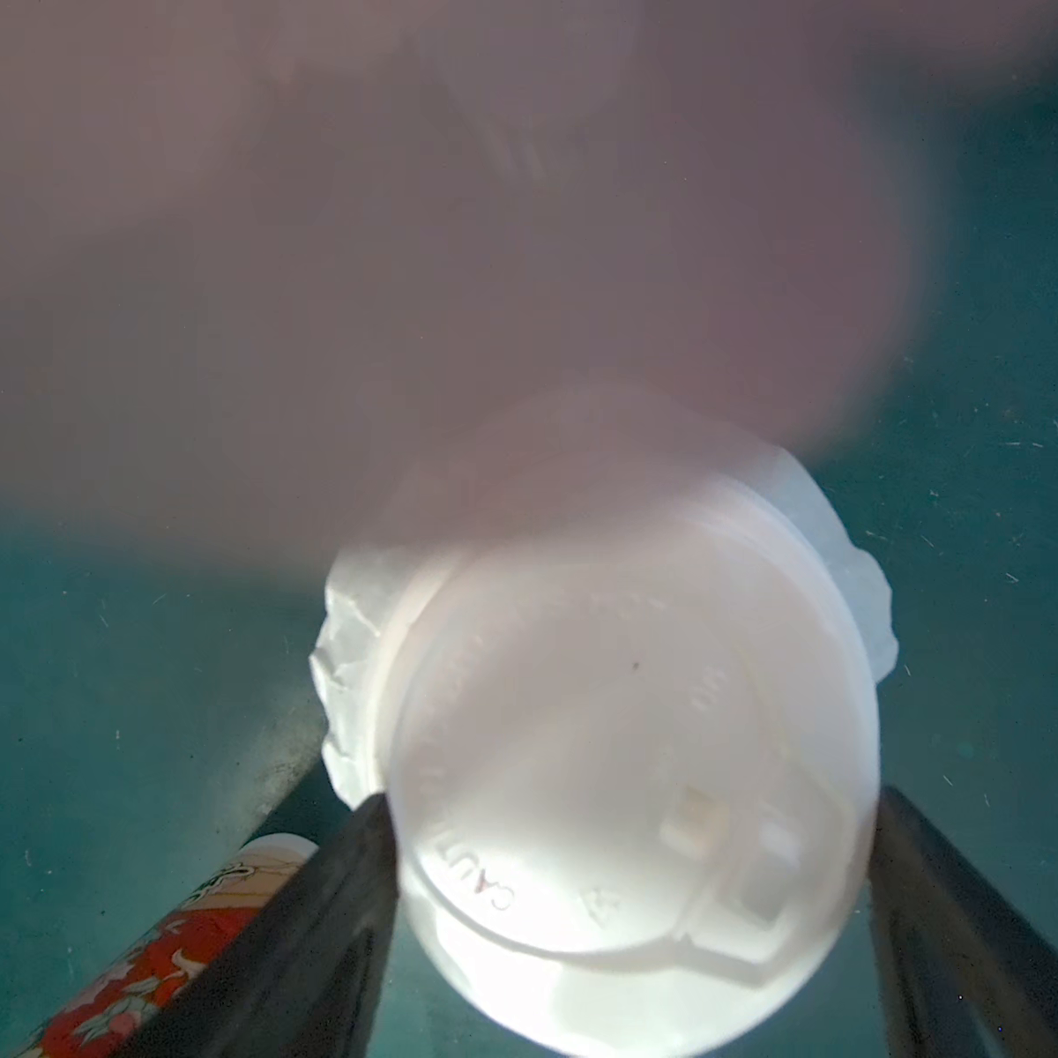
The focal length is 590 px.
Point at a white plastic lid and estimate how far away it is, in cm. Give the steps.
Pixel: (591, 879)
Endpoints: (396, 833), (876, 720)
Size in pixels = √((876 − 396)² + (833 − 720)²) = 493 px
Real size ≈ 6.9 cm
Depth = focal length × real size / size in pixels = 590 × 6.9 / 493 = 8.3 cm
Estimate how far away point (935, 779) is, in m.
0.286
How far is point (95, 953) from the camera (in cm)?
29.4
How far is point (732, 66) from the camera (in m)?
0.271
